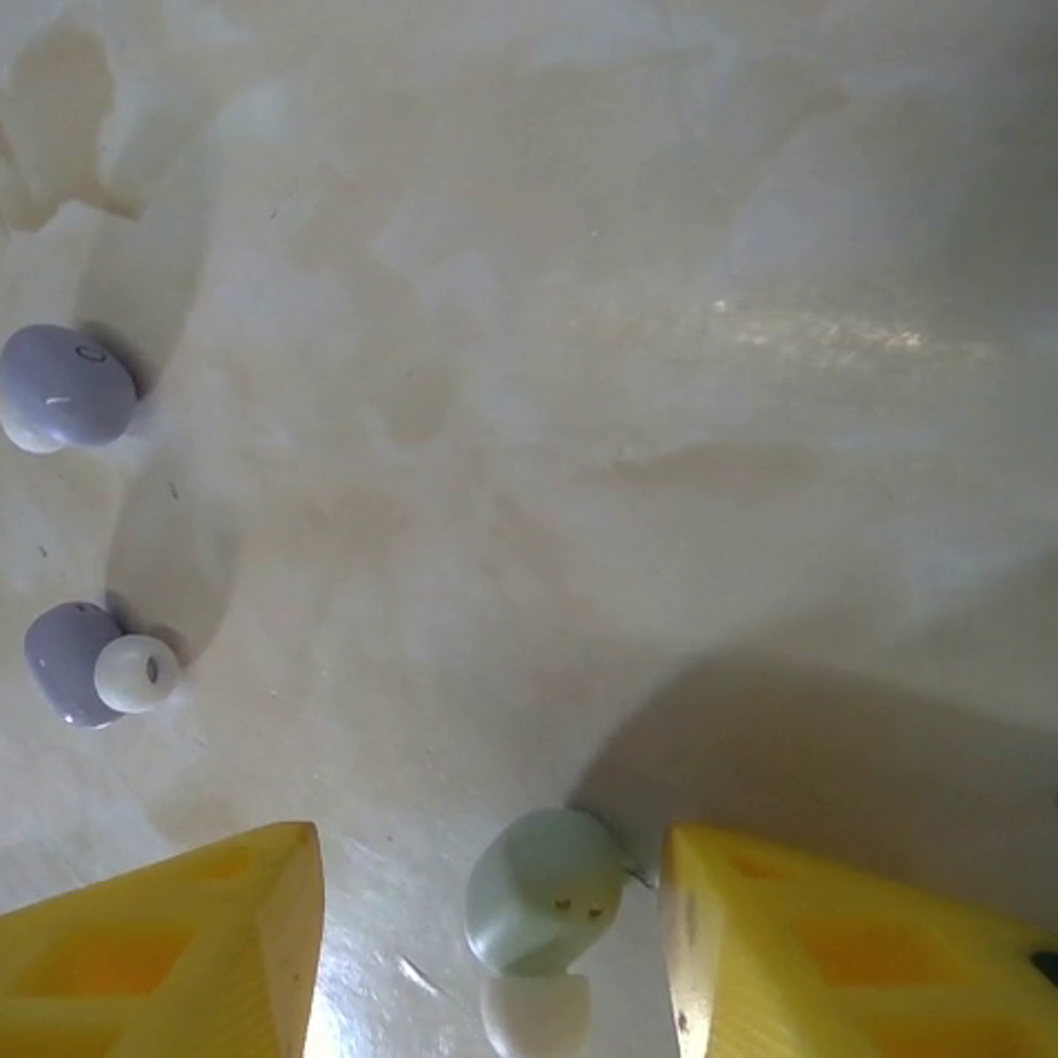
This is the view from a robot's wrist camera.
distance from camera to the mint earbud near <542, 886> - 3.7 inches.
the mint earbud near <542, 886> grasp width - 0.8 inches.
